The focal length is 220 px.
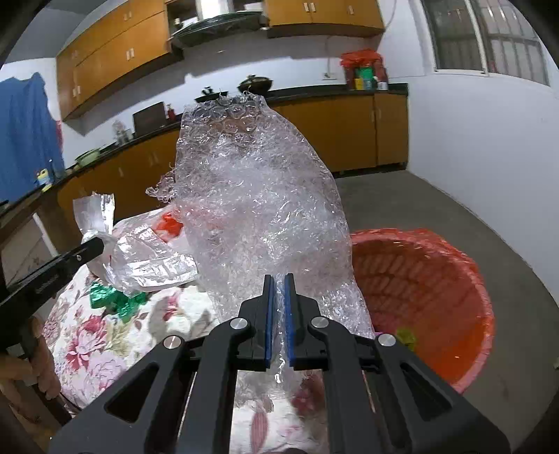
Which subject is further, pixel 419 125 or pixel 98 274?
pixel 419 125

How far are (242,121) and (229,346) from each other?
14.1 cm

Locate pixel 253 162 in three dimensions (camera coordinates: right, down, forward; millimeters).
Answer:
(-17, -44, 143)

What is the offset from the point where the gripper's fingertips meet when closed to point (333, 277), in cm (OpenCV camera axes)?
(3.3, -0.5, 0.0)

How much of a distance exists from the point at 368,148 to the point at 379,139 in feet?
0.45

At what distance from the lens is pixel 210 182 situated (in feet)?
0.46

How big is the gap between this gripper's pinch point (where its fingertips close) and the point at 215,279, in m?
0.04

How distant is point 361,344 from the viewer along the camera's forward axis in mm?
67

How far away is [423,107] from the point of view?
1.27 meters

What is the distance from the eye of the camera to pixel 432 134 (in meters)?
1.29

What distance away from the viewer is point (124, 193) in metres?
1.66

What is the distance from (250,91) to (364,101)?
948mm

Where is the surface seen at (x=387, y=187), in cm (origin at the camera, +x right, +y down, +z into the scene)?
(87.8, -32.0, 156.6)

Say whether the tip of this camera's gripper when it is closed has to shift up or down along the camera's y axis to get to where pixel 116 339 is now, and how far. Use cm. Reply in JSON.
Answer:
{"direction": "down", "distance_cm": 12.5}

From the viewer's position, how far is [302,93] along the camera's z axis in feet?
6.04

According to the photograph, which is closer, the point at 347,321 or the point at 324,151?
the point at 347,321

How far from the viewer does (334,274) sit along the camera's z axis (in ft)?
0.43

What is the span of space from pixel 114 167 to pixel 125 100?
0.89 m

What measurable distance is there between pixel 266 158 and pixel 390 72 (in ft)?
7.48

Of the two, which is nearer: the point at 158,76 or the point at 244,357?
the point at 244,357

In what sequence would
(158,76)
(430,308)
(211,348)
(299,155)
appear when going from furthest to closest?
(158,76)
(430,308)
(299,155)
(211,348)

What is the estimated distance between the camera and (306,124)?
155.0 cm

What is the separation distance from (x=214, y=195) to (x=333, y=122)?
66.94 inches

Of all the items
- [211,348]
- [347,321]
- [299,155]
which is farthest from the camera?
[299,155]

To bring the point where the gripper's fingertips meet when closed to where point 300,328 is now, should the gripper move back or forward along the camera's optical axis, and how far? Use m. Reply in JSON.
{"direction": "back", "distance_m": 0.055}

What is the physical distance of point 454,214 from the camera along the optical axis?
109.1 cm

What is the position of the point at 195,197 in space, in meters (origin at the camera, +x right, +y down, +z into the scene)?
(-0.058, -0.020, 0.140)
